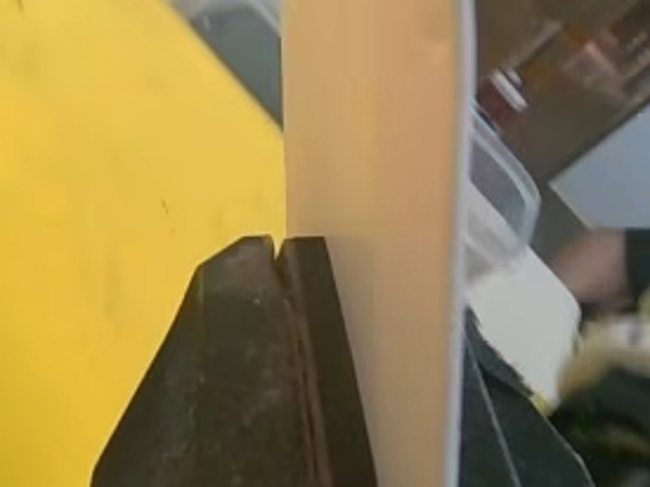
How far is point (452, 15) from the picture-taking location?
5.6 centimetres

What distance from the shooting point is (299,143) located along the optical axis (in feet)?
0.30

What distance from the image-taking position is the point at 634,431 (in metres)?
0.21

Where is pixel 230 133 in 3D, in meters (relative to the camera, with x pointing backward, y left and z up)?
(-0.394, 0.040, 0.046)

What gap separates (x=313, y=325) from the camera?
0.234ft

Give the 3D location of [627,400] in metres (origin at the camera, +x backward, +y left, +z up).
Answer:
(-0.214, -0.065, -0.034)

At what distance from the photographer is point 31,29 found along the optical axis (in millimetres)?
326

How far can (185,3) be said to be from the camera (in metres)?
0.47

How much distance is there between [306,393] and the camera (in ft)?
0.22

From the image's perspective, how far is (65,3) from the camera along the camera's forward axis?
0.35m

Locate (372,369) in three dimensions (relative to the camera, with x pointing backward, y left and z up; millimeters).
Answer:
(-66, -3, -9)

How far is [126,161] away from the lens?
317 millimetres
